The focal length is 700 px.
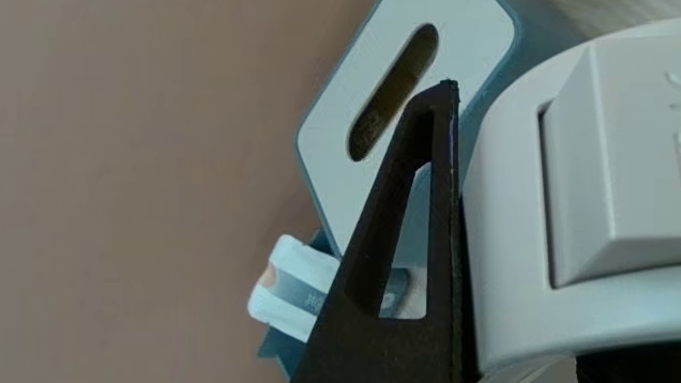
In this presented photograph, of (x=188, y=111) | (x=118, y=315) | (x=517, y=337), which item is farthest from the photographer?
(x=118, y=315)

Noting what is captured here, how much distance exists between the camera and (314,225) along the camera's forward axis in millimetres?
572

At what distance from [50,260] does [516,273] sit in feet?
1.505

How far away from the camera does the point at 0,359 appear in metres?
0.515

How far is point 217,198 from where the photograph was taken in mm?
518

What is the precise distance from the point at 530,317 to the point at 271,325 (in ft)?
1.527

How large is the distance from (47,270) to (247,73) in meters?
0.182

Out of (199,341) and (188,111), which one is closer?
(188,111)

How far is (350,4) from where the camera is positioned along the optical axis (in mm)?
477

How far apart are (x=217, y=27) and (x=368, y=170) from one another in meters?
0.140

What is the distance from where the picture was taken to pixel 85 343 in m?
0.539

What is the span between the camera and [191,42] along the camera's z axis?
1.460ft

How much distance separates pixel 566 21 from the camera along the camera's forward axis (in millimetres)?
388

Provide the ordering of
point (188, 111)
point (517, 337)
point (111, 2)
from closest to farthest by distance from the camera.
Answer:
point (517, 337) < point (111, 2) < point (188, 111)

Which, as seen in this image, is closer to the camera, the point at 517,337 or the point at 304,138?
the point at 517,337

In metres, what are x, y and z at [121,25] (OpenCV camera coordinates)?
(-0.125, -0.097, 0.421)

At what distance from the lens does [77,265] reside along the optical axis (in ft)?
1.640

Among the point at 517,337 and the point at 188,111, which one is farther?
the point at 188,111

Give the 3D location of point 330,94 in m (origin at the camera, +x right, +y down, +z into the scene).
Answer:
(-0.006, -0.061, 0.441)

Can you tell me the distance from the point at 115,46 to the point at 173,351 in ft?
0.847

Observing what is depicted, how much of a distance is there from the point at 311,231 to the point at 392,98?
8.09 inches

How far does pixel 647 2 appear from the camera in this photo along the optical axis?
0.370 m

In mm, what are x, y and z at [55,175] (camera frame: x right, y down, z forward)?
(-171, -11, 457)
